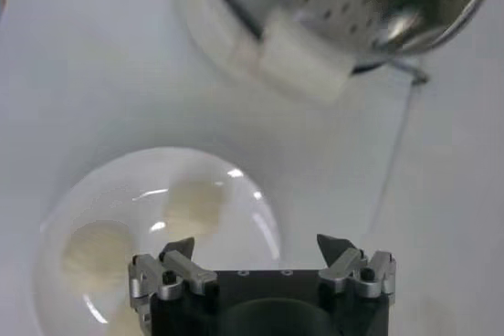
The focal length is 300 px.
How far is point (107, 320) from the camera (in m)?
0.381
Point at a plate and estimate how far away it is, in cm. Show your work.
Location: (127, 201)
Edge pixels: (32, 279), (258, 188)
Apparent span = √((258 - 32)² + (279 - 188)²) = 244 px
Physical span ≈ 28.8 cm
Distance = focal length · physical span / apparent span = 300 · 28.8 / 244 = 35.4 cm
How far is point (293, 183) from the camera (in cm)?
46.7
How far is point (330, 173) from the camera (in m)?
0.490
